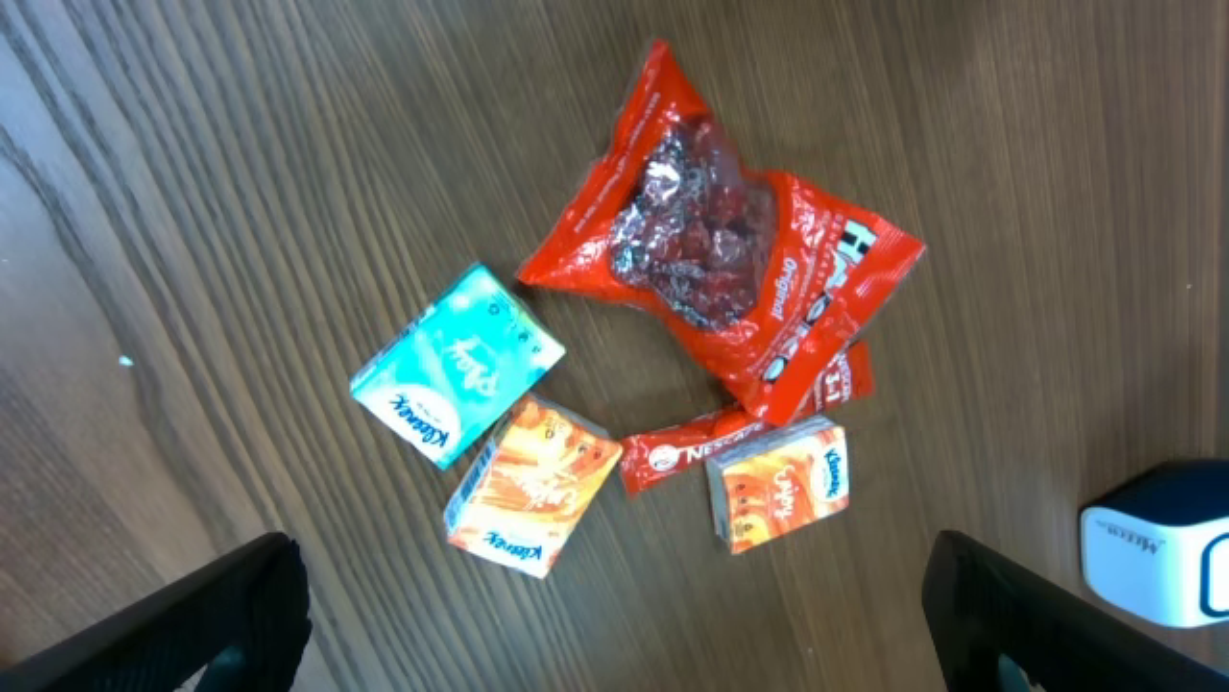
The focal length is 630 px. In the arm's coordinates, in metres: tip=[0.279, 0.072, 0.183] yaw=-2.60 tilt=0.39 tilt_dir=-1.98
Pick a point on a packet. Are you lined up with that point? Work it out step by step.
Packet: pixel (471, 354)
Spot straight below the gripper: (479, 337)
Error right in the picture ~ -0.003 m
Error up in the picture ~ -0.007 m
Picture right, in the arm's axes = (cos(yaw), sin(yaw)) = (cos(-2.60), sin(-2.60)) = (-0.857, -0.516)
Picture up, in the arm's axes = (-sin(yaw), cos(yaw)) = (0.516, -0.857)
Move = error right * picture right + error up * picture up = -0.003 * (-0.857, -0.516) + (-0.007) * (0.516, -0.857) = (-0.001, 0.008) m
Target = tip + move = (0.279, 0.072) + (-0.001, 0.008) = (0.278, 0.080) m
Distance to move = sqrt((-0.001)**2 + 0.008**2) = 0.008 m
Lined up (within 0.02 m)? 0.008 < 0.02, so yes
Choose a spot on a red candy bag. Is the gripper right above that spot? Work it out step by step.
Red candy bag: pixel (705, 241)
Spot straight below the gripper: (479, 337)
Error right in the picture ~ 0.096 m
Error up in the picture ~ 0.038 m
Picture right, in the arm's axes = (cos(yaw), sin(yaw)) = (cos(-2.60), sin(-2.60)) = (-0.857, -0.516)
Picture up, in the arm's axes = (-sin(yaw), cos(yaw)) = (0.516, -0.857)
Move = error right * picture right + error up * picture up = 0.096 * (-0.857, -0.516) + 0.038 * (0.516, -0.857) = (-0.063, -0.082) m
Target = tip + move = (0.279, 0.072) + (-0.063, -0.082) = (0.216, -0.010) m
Distance to move = sqrt((-0.063)**2 + (-0.082)**2) = 0.103 m
Lined up (within 0.02 m)? 0.103 >= 0.02, so no
